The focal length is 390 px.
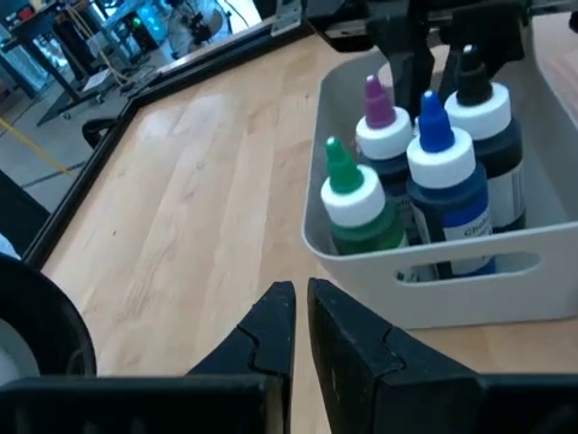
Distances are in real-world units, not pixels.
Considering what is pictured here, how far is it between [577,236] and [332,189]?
93mm

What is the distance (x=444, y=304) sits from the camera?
20.2cm

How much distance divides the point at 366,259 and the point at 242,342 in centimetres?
12.1

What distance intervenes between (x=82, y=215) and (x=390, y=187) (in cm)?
44.3

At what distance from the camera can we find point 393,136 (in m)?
0.192

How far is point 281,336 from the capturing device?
0.232 ft

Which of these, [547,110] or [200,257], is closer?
[547,110]

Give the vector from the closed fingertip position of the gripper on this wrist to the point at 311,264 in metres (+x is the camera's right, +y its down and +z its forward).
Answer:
(0.014, 0.015, 0.182)

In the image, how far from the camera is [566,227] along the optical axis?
5.76 inches

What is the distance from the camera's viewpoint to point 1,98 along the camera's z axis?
15.016ft

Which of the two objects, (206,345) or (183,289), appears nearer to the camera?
(206,345)

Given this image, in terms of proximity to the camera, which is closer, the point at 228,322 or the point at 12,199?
the point at 228,322

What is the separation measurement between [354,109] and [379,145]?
13.0 centimetres

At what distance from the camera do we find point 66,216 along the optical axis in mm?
513

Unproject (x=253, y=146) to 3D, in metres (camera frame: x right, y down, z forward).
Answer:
(-0.042, -0.081, 0.446)

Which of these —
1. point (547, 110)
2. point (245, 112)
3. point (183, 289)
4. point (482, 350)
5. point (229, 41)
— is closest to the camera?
point (482, 350)

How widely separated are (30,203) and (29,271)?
2.600 m

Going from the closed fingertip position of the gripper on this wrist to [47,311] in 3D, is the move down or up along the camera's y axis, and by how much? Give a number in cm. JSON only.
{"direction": "down", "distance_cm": 2.9}

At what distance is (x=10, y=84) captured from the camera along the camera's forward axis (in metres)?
4.553

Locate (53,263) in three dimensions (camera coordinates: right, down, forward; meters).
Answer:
(-0.281, 0.055, 0.444)

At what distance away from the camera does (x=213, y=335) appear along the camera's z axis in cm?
28.0

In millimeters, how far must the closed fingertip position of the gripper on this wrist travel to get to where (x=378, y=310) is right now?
124

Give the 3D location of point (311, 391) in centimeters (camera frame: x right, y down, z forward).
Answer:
(1.2, 10.1, 22.5)

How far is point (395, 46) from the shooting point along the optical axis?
0.237 meters

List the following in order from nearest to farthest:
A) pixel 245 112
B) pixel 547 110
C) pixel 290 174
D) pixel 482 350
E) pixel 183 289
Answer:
pixel 482 350 → pixel 547 110 → pixel 183 289 → pixel 290 174 → pixel 245 112

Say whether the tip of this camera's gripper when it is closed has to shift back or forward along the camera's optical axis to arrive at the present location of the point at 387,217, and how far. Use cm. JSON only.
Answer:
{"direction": "forward", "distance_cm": 7.1}

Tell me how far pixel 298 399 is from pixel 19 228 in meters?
2.536
